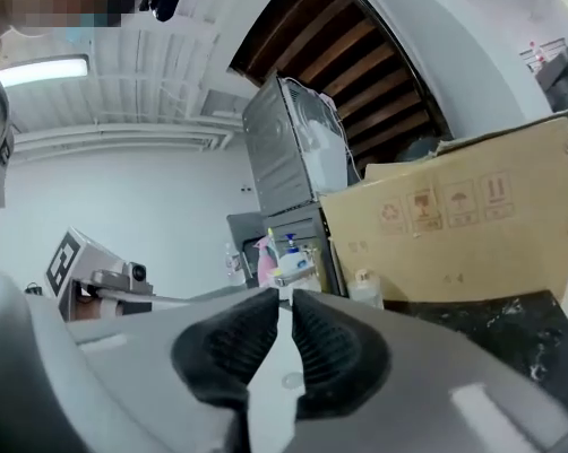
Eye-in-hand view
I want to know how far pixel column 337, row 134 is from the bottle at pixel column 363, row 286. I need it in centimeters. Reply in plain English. Straight line: 98.7 cm.
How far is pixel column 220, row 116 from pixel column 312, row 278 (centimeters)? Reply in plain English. Close to 228.5 cm.
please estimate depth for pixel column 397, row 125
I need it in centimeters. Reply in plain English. About 152.8 cm.
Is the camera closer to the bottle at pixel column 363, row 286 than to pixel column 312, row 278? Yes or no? Yes
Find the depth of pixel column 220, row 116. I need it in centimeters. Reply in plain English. It's 186.3 cm away.
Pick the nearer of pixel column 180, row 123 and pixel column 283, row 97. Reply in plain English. Pixel column 283, row 97 sits closer.
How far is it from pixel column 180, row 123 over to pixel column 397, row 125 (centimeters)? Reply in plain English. roughly 284.3 cm
